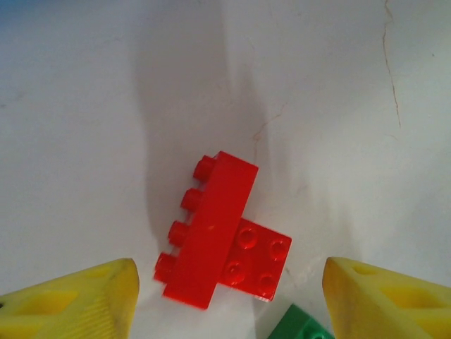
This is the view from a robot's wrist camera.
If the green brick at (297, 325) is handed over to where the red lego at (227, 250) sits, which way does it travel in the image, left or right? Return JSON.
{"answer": "left"}
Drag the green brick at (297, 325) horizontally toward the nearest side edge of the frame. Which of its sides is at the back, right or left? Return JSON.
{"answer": "left"}
